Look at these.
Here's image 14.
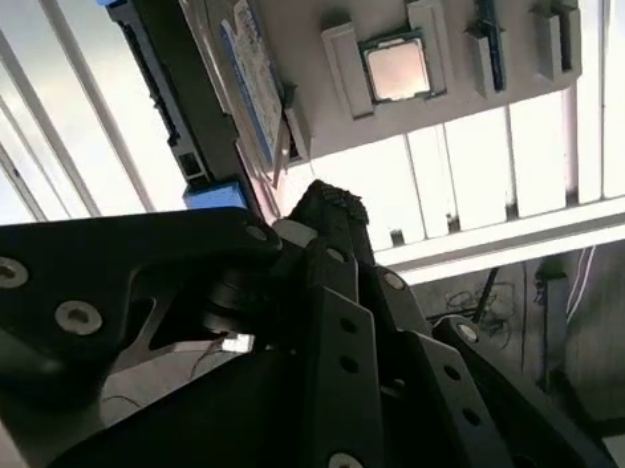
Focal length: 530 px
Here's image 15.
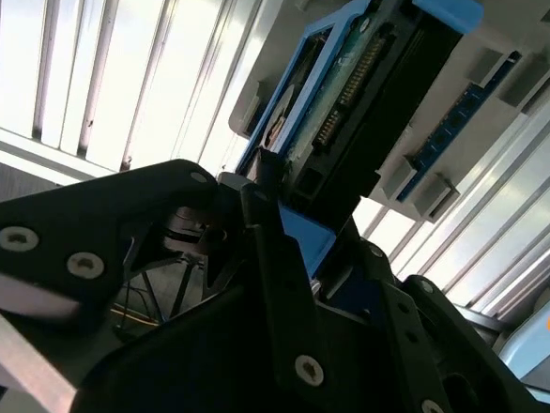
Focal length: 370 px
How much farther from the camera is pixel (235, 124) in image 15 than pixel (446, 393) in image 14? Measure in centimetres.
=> 22
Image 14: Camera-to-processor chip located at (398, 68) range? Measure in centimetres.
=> 30
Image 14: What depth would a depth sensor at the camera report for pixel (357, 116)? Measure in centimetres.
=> 31
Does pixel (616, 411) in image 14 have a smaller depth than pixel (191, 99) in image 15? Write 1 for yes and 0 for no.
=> 0
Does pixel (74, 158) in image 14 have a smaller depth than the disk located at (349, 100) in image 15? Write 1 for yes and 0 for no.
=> 0
